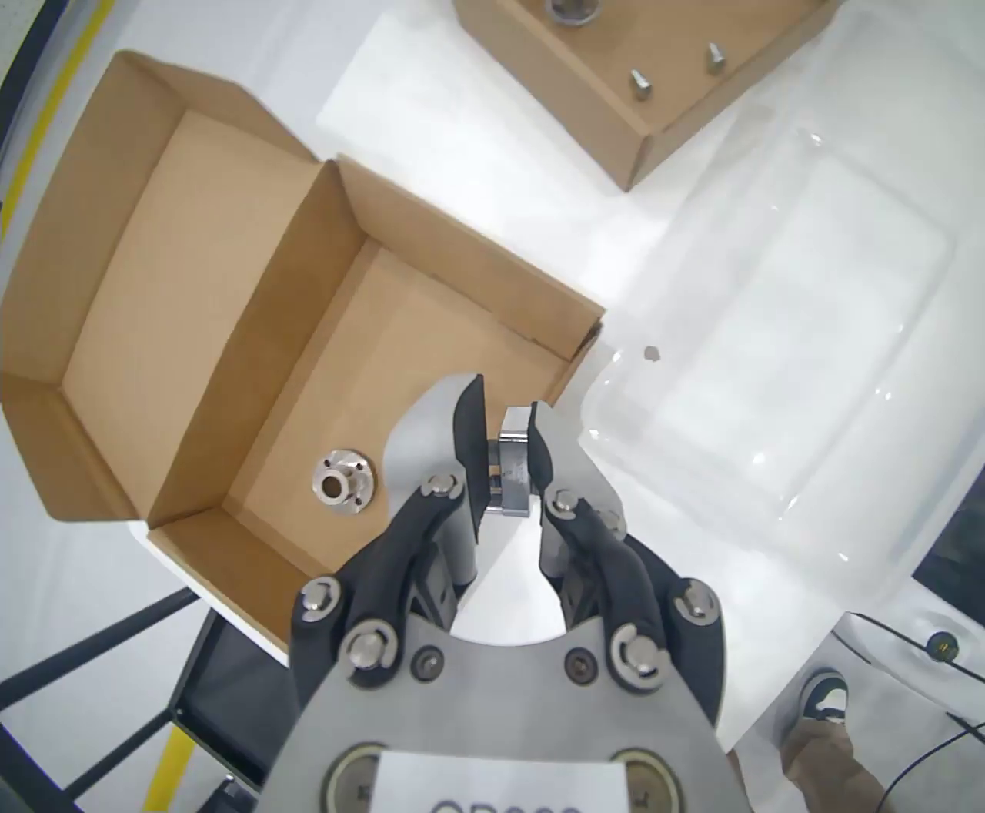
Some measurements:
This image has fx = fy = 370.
<question>The silver flange hub — how wide is it in reality in inches? Leave out the unit.</question>
<answer>2.2</answer>
<question>distance from camera to the silver flange hub in inches? Leave out the unit.</question>
<answer>11.9</answer>
